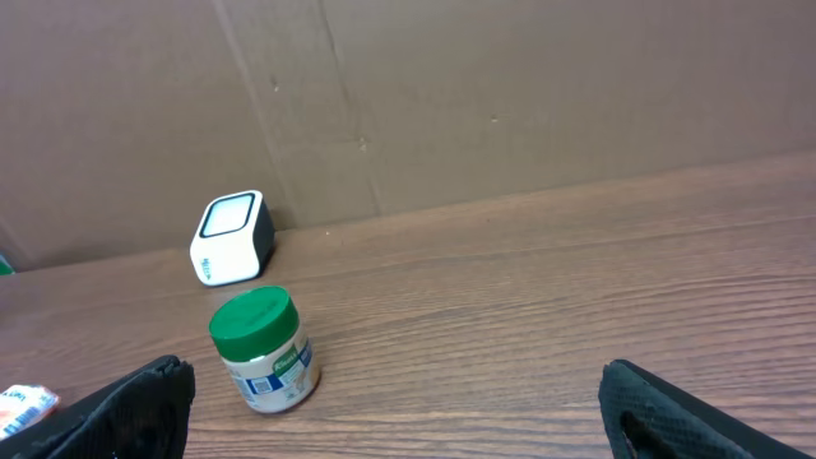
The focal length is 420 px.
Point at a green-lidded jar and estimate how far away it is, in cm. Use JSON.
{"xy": [262, 342], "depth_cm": 30.5}
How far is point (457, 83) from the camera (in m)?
0.554
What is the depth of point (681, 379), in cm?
28.1
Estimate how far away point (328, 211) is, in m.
0.673
